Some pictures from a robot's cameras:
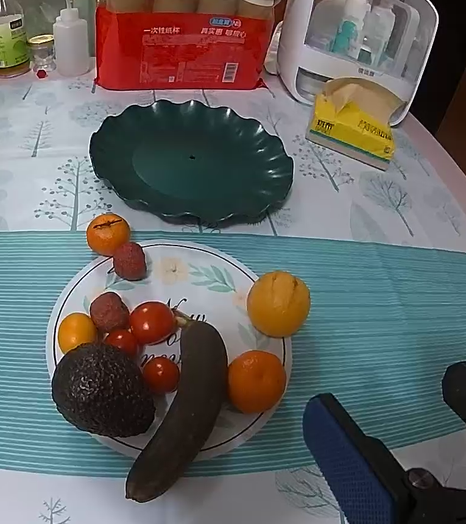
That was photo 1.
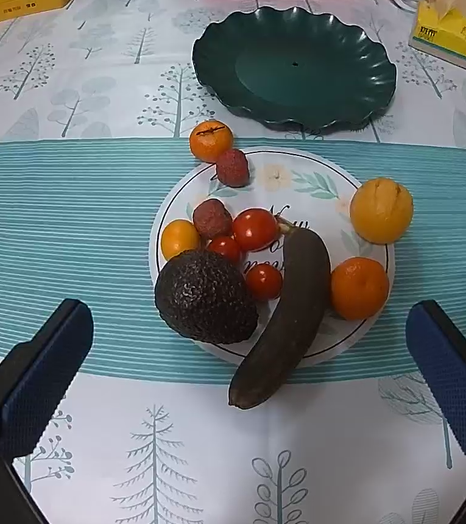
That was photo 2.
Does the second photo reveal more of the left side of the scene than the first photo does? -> yes
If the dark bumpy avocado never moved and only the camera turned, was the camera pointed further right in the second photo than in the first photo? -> no
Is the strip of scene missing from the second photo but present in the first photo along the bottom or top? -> top
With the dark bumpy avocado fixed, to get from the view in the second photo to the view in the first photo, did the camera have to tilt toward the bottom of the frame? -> no
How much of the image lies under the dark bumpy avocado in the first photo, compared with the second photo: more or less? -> less
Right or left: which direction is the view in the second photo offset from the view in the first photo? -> left
